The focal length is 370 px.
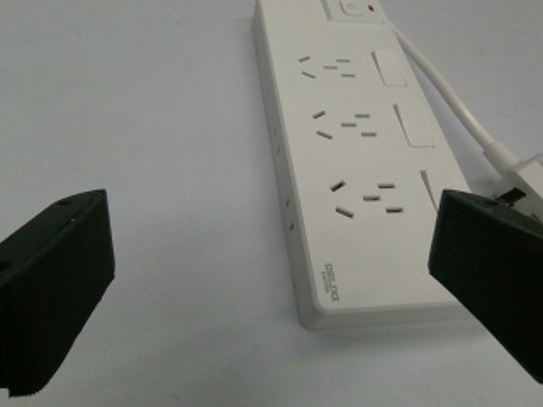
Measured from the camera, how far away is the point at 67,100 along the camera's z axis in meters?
0.203

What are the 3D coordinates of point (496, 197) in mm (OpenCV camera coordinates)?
(121, -3, 207)

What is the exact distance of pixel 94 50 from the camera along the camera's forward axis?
0.745 ft

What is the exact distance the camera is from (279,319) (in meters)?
0.159

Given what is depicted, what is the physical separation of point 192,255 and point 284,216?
4.8 cm

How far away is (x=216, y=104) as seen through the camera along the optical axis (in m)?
0.219

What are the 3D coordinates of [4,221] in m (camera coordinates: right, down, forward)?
(-0.124, 0.008, 0.161)

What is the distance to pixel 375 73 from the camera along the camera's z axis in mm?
216

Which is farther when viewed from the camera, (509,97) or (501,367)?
(509,97)

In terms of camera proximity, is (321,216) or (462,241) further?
(321,216)

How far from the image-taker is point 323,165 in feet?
0.572

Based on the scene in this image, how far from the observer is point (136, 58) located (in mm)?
229

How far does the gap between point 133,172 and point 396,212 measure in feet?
0.424

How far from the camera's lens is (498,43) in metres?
0.295

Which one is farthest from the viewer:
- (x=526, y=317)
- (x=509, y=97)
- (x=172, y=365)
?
(x=509, y=97)

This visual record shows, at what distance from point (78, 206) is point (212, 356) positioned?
92mm

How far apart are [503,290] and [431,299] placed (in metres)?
0.071

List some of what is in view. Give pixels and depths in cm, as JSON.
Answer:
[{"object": "white power strip", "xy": [358, 160], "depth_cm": 17.9}]
